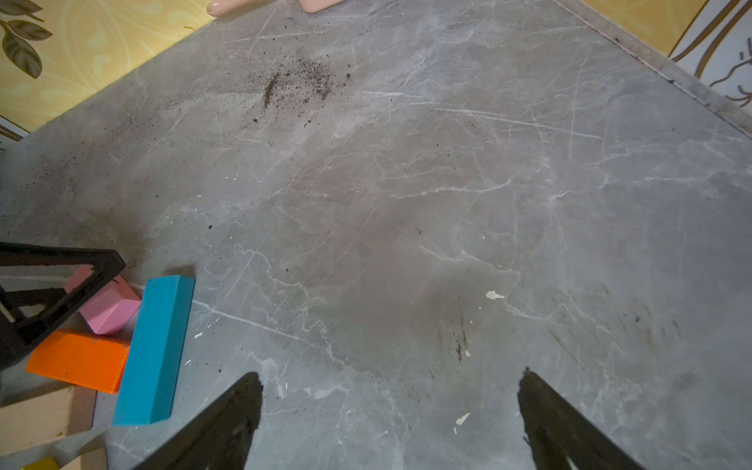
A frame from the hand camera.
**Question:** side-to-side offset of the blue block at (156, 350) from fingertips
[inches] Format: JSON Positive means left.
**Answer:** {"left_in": 6.3}

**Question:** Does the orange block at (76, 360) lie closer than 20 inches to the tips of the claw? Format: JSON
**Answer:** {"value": true}

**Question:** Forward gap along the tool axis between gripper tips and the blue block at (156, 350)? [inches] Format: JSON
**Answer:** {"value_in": 2.6}

